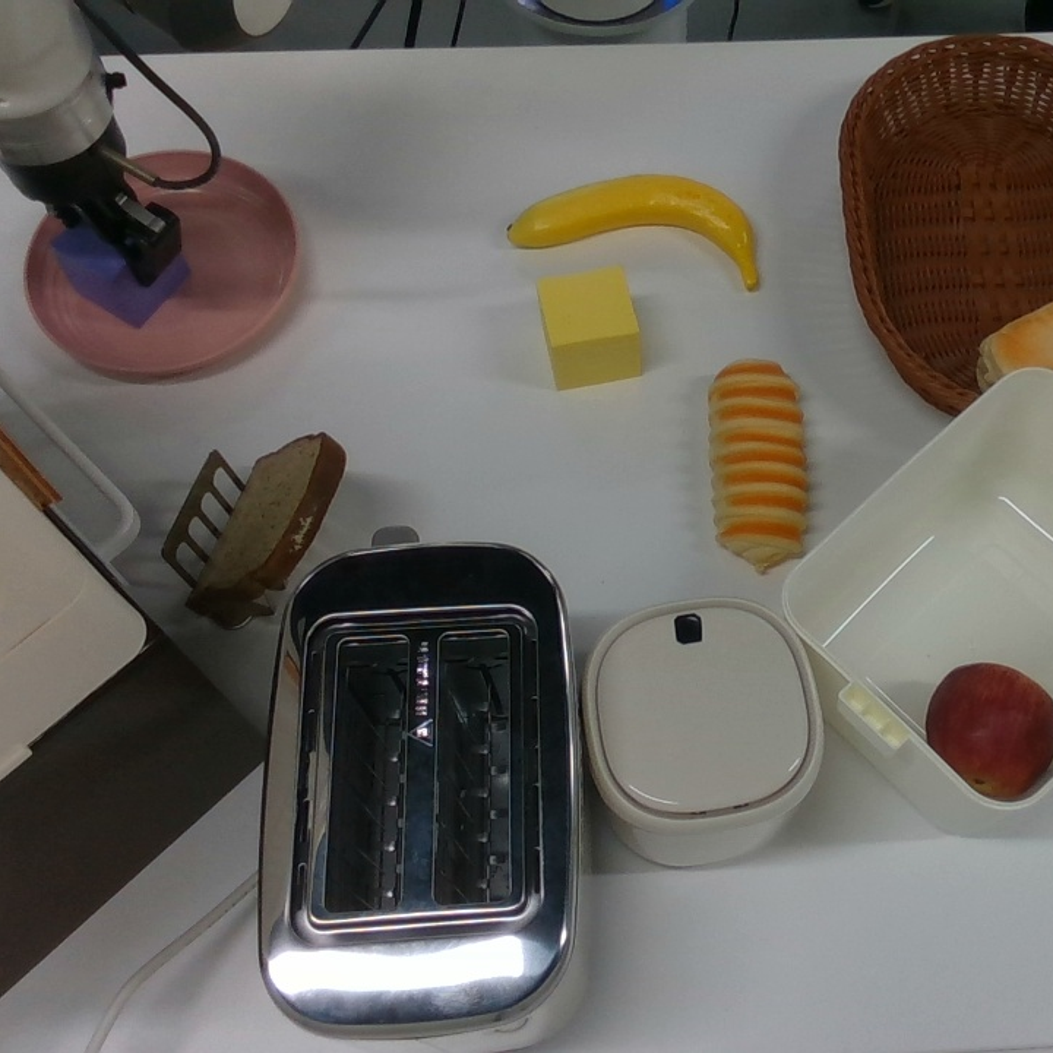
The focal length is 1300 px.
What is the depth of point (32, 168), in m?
0.78
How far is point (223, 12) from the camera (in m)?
0.69
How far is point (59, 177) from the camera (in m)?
0.80
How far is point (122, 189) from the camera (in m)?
0.84
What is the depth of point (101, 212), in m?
0.86
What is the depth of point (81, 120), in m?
0.76
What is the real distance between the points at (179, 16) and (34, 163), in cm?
14.9
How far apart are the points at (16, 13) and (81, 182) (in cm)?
15.5
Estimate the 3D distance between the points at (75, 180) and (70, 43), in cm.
10.4
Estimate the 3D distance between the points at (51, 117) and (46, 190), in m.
0.08
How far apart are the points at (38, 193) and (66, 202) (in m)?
0.02
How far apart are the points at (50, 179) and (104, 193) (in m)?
0.04
